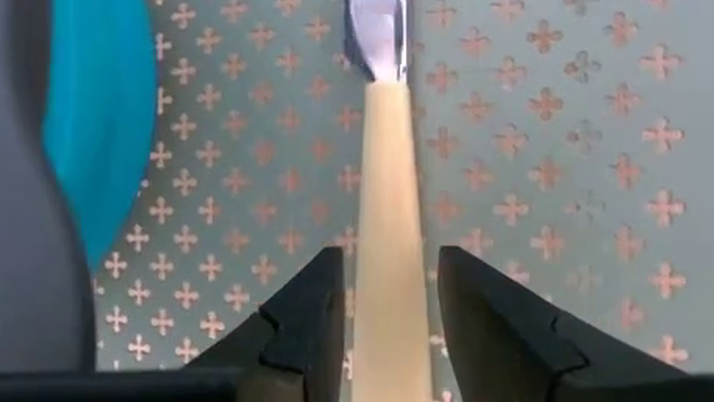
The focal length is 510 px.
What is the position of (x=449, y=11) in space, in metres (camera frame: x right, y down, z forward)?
(0.021, -0.044, 0.117)

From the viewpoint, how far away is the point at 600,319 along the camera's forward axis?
0.11 meters

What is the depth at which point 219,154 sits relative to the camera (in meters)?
0.13

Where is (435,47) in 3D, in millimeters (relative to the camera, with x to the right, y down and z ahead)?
(18, -36, 118)

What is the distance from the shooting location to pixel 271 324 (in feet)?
0.23

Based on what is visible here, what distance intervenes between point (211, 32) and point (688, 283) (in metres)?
0.13

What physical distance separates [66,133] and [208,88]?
0.170 ft

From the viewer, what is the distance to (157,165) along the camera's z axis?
0.449 ft

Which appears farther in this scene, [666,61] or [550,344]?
[666,61]

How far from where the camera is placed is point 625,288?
0.363 ft

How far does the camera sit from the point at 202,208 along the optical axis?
0.13 meters

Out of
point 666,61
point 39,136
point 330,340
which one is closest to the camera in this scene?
point 39,136

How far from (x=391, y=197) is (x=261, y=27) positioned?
0.184ft

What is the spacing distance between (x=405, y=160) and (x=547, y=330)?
0.06 metres

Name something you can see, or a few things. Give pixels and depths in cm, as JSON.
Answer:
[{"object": "knife", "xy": [383, 124], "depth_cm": 11.6}]

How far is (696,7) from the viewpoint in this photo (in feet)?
0.34

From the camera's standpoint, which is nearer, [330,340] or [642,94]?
[330,340]

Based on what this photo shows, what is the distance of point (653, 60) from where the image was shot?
0.353 feet
